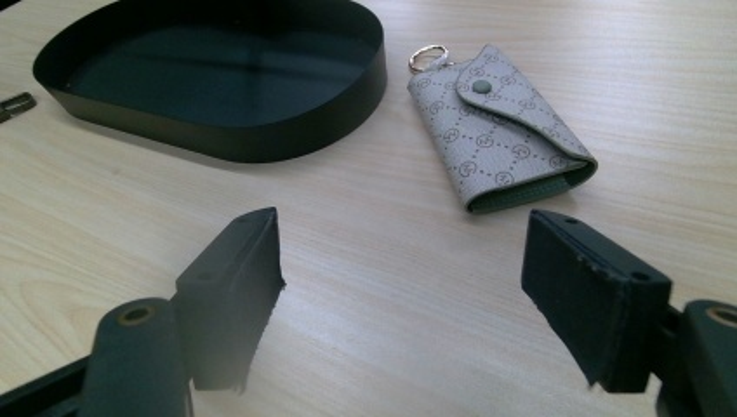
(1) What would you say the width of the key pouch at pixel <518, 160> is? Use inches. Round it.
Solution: I'd say 2 inches.
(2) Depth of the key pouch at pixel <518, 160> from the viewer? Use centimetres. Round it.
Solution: It's 18 centimetres away.
